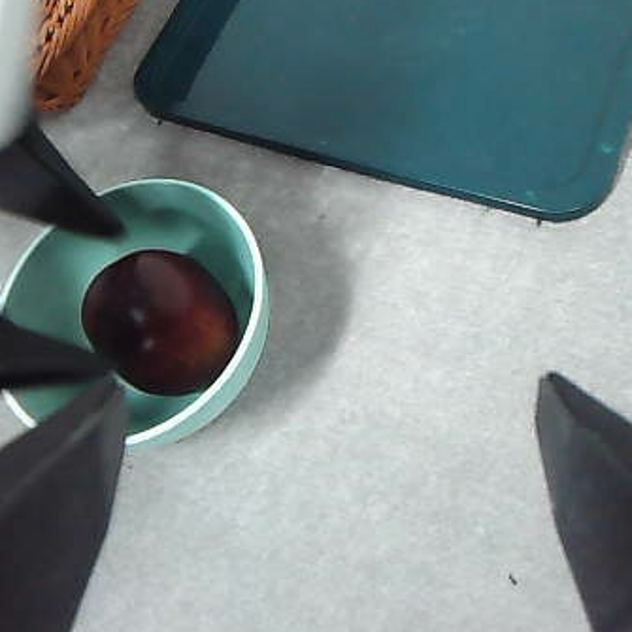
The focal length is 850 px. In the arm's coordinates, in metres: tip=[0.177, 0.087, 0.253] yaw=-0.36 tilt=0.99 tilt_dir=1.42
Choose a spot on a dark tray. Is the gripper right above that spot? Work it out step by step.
Dark tray: pixel (419, 49)
Spot straight below the gripper: (516, 625)
Offset right in the image ≈ -0.018 m
Offset up in the image ≈ 0.271 m
Image right, in the arm's axes = (cos(yaw), sin(yaw)) = (cos(-0.36), sin(-0.36)) = (0.936, -0.352)
Image up, in the arm's axes = (-sin(yaw), cos(yaw)) = (0.352, 0.936)
Move = offset right × image right + offset up × image up = -0.018 × (0.936, -0.352) + 0.271 × (0.352, 0.936) = (0.079, 0.260) m
Target = tip + move = (0.177, 0.087) + (0.079, 0.260) = (0.256, 0.347) m
Distance to move = √(0.079² + 0.260²) = 0.272 m
Lined up (within 0.02 m)? 0.272 ≥ 0.02, so no
